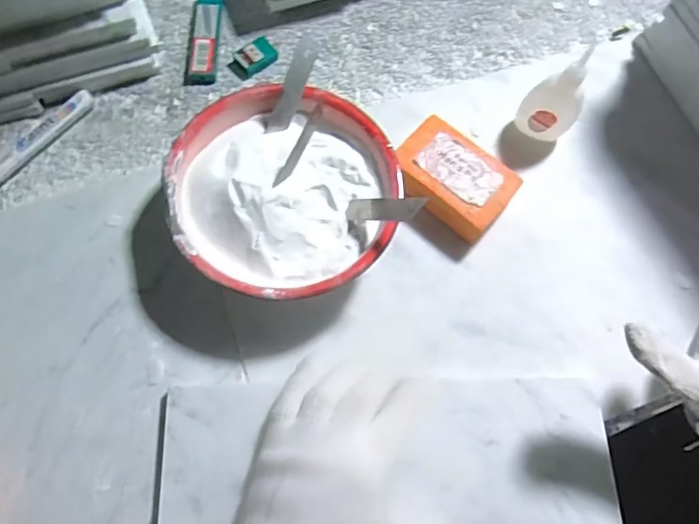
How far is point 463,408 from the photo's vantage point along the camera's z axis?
373mm

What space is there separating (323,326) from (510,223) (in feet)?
0.58

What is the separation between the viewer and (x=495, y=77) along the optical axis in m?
0.49

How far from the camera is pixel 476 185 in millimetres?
416

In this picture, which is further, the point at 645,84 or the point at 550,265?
the point at 645,84

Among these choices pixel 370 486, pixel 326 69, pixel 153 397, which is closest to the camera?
pixel 370 486

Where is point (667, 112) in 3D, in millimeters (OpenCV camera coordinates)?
(284, -133, 485)

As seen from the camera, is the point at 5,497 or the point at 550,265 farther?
the point at 550,265

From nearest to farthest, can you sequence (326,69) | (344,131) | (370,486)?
(370,486), (344,131), (326,69)

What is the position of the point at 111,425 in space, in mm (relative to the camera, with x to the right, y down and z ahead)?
(-162, 112, 364)

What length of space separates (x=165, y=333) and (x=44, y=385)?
87 millimetres

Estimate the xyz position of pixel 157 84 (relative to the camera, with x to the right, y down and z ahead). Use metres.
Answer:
(-0.171, -0.157, 0.474)

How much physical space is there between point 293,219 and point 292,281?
0.04 meters

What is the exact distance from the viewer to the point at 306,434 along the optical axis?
33.4cm

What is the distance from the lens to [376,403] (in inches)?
13.86

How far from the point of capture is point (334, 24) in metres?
0.51

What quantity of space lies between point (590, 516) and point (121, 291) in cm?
36.2

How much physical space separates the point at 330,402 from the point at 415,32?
1.182ft

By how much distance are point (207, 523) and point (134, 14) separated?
387mm

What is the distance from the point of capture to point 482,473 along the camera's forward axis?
14.21 inches

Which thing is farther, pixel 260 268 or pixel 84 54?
pixel 84 54

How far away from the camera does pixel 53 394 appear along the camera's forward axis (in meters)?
0.37

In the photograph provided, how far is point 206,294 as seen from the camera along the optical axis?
399 mm
